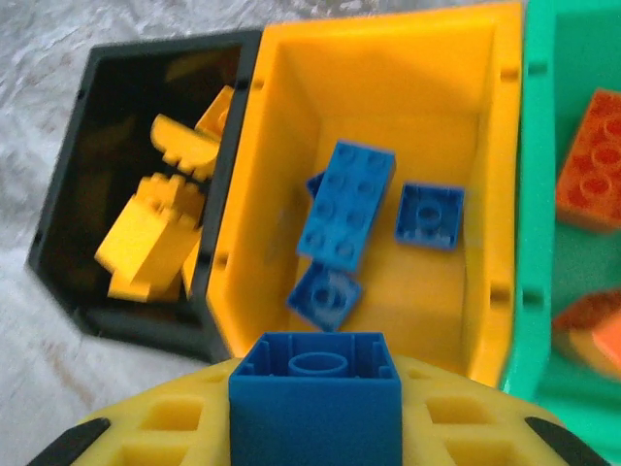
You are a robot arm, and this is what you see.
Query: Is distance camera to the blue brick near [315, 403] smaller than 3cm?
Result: No.
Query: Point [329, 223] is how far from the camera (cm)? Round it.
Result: About 19cm.
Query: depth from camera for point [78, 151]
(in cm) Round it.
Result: It's roughly 22cm from the lens.
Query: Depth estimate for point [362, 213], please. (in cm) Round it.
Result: Somewhere near 19cm.
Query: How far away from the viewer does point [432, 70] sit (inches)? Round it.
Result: It's about 8in away.
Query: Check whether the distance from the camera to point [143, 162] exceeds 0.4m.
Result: No.
